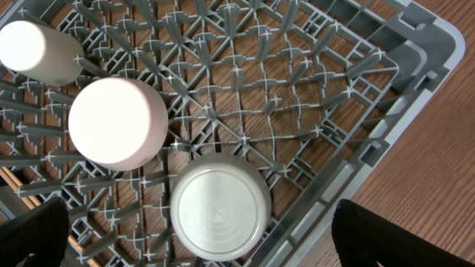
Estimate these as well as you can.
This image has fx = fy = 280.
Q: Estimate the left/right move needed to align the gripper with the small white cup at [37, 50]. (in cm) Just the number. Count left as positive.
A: +18.2
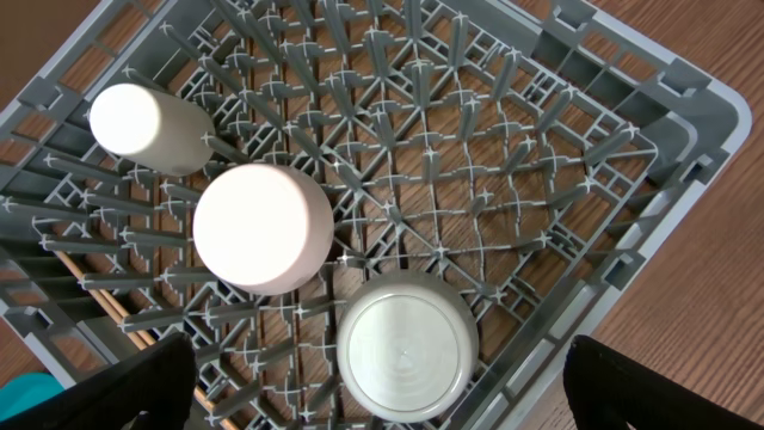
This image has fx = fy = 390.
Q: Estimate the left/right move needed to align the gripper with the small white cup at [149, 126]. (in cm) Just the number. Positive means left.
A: +18.2
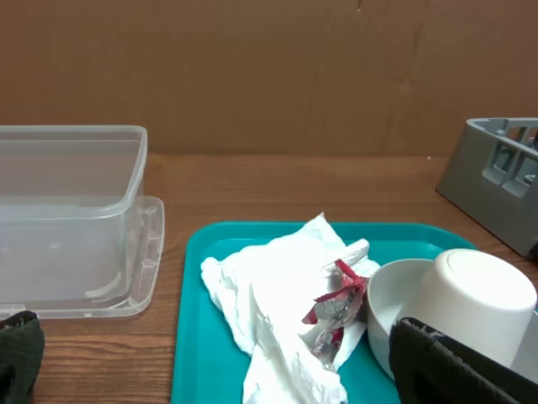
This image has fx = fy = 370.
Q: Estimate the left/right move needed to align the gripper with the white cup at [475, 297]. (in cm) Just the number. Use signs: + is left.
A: -15.3
